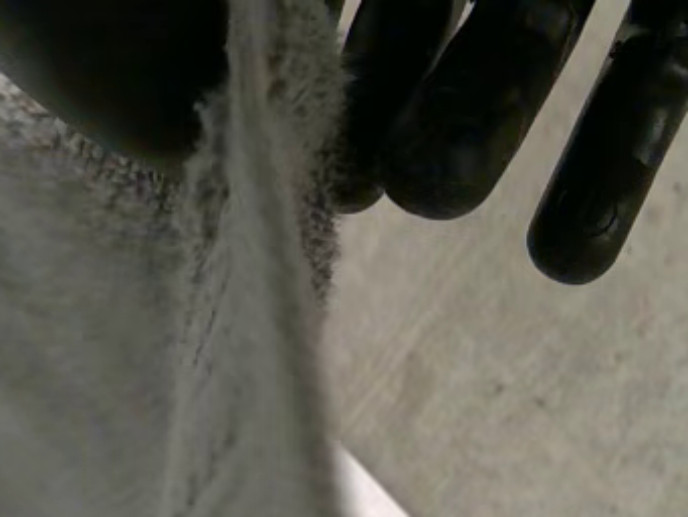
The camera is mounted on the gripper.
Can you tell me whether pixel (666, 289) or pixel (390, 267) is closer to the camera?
Weighing pixel (666, 289) against pixel (390, 267) for camera distance, the nearer is pixel (666, 289).
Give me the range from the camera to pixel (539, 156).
From where the picture was taken, pixel (539, 156) is about 27.9 inches away.
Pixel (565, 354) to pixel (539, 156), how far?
Going straight from pixel (565, 354) to pixel (539, 156) covers 6.9 inches.
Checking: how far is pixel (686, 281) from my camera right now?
The depth at pixel (686, 281) is 25.1 inches.
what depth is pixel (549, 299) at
Along the camera's viewing axis, pixel (549, 299) is 27.4 inches out.
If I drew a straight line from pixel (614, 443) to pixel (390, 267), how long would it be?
The direct distance between pixel (614, 443) and pixel (390, 267) works out to 10.3 inches.
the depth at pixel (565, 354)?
The depth of pixel (565, 354) is 27.0 inches.
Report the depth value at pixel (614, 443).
Seen from the camera, pixel (614, 443) lies at a depth of 25.9 inches.
